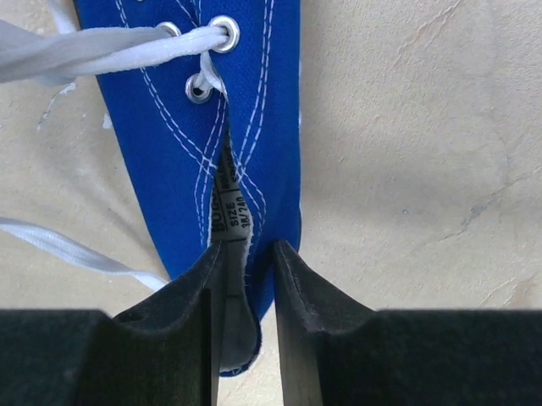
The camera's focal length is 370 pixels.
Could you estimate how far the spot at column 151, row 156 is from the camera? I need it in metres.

0.141 metres.

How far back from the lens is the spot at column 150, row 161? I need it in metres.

0.143 metres.

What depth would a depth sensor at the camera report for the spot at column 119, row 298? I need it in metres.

0.209 metres.

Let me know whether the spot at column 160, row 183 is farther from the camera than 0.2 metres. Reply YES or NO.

NO.

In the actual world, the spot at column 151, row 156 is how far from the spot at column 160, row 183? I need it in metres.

0.012 metres.

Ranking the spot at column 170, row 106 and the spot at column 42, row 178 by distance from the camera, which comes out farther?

The spot at column 42, row 178.

